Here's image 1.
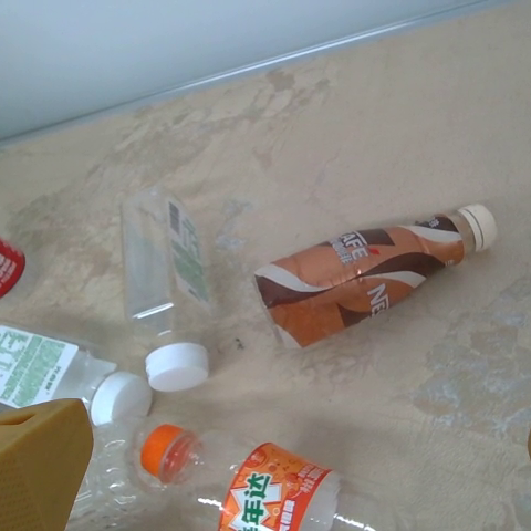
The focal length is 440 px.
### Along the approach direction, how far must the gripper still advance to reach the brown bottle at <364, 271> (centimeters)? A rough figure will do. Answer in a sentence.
Along where the gripper points, the separation between its tips and the brown bottle at <364, 271> is 17 centimeters.

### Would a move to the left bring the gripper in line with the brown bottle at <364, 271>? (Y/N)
N

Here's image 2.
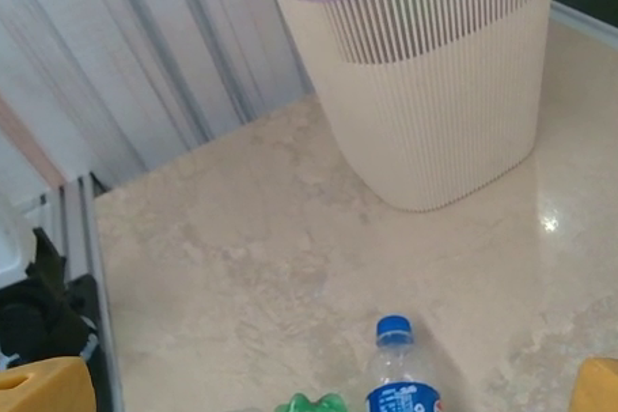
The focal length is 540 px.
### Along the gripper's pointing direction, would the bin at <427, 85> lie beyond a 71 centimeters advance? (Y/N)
N

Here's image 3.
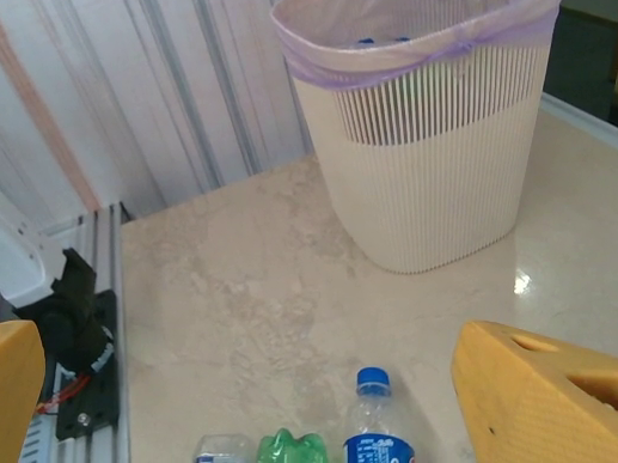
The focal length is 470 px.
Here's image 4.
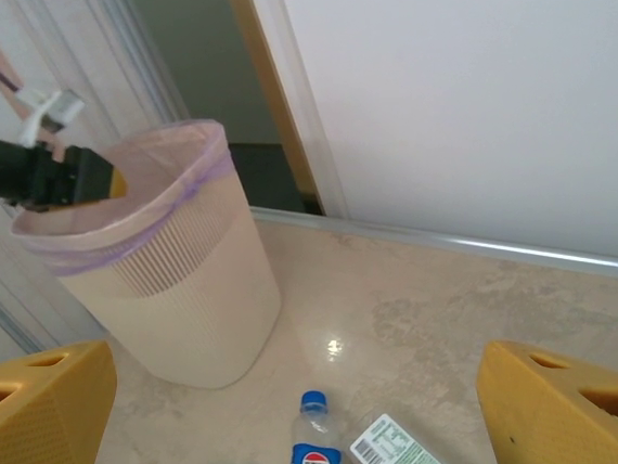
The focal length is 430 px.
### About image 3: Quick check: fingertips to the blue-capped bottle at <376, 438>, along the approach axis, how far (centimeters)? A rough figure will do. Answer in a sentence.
The approach depth from the fingertips to the blue-capped bottle at <376, 438> is about 17 centimeters.

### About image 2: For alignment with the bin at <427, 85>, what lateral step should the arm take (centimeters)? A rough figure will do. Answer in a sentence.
Centering the tool tip on the bin at <427, 85> calls for a sideways translation of 8 centimeters to the right.

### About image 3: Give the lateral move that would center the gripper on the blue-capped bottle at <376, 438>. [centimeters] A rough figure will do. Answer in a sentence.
Measured left/right from the fingertips, the blue-capped bottle at <376, 438> sits 11 centimeters to the right.

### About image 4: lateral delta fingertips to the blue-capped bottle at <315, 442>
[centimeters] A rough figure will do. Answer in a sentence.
Compared with the fingertips, the blue-capped bottle at <315, 442> sits off to the side by 2 centimeters to the right.

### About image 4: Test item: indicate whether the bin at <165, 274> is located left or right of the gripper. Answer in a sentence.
To reach the bin at <165, 274>, the hand has to go left.

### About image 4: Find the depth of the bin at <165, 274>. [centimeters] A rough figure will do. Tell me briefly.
The scene depth at the bin at <165, 274> is 47 centimeters.

